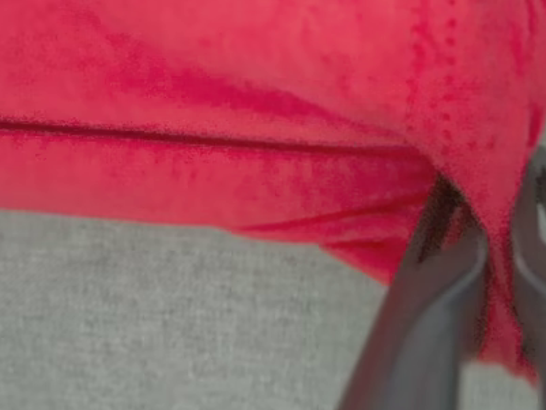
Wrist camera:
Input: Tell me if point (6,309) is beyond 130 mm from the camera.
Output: yes
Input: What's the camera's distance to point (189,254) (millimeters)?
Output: ~152 mm
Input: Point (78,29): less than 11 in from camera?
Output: yes
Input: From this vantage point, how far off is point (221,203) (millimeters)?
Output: ~141 mm
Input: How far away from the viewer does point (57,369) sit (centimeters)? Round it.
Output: ~17 cm
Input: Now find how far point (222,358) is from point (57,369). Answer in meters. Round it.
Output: ~0.04 m
